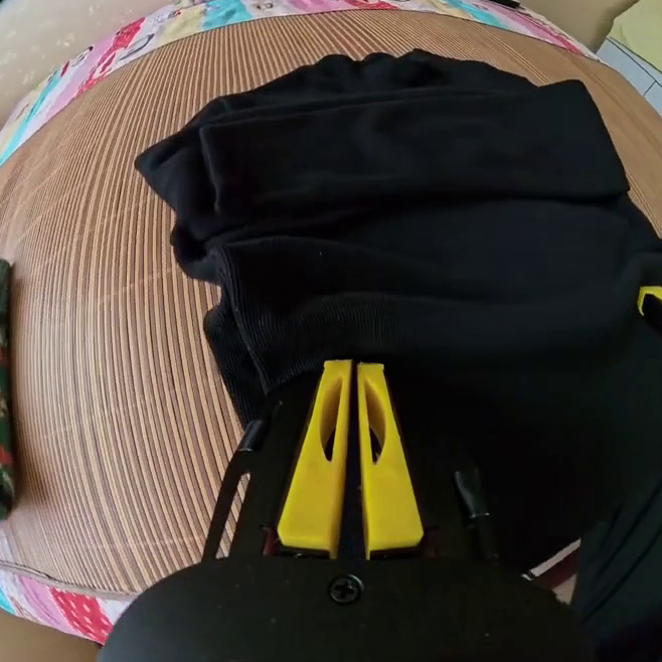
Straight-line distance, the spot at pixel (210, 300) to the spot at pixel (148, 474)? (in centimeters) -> 13.1 cm
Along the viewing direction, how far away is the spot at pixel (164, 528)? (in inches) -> 6.0 in
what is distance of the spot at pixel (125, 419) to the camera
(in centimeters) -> 17.3 cm
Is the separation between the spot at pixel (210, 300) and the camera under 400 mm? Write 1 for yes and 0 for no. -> 1
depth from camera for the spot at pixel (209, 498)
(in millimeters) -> 157 mm
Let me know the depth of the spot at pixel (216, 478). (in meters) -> 0.160 m
